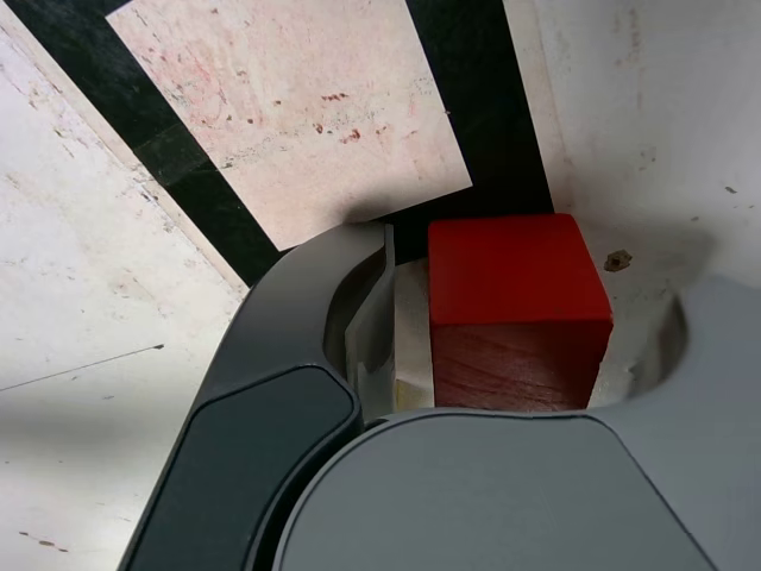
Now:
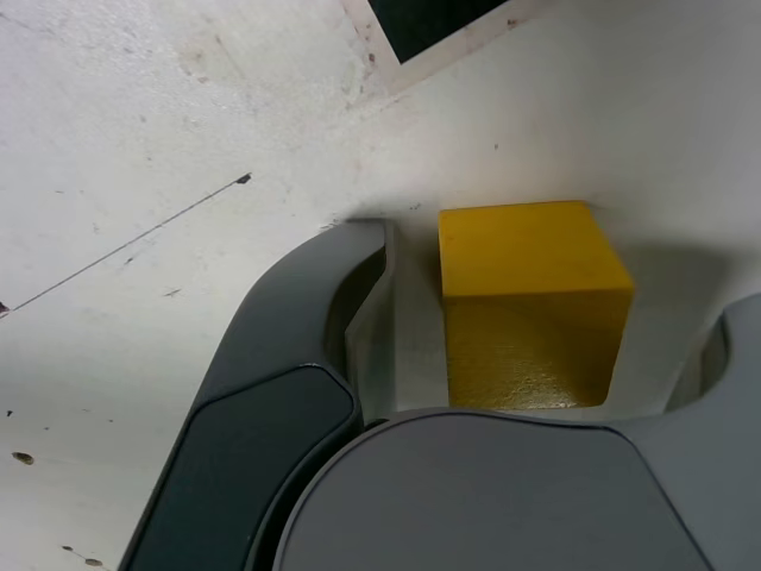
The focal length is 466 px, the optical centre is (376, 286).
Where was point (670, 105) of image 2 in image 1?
hidden
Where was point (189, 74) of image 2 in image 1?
[115, 293]
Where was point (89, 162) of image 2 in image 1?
[42, 327]
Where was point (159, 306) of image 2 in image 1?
[99, 403]
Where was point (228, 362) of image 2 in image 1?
on the gripper
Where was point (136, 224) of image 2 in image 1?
[79, 360]
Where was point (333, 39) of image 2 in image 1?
[217, 289]
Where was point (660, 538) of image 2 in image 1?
on the gripper
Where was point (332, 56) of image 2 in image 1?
[217, 296]
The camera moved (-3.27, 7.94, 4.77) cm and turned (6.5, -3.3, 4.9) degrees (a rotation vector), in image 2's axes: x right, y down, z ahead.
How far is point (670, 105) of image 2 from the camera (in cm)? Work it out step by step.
In image 1: hidden, so can't triangulate
Depth by eye ≈ 11.2 cm
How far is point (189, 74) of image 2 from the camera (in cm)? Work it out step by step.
In image 1: (115, 293)
Lens distortion: small
With the camera's turn undone = (115, 293) rotated by (-6.5, 3.3, -4.9) degrees = (150, 366)
Disparity in y = 366 - 74 = 292 px
Pixels from centre = 366 - 286 = 80 px
Depth = (focal length × move down - pixels from centre × move ahead) / disparity = (466 × 7.94 - 80 × 4.77) / 292 = (3700.04 - 381.6) / 292 = 3318.44 / 292 = 11.4 cm
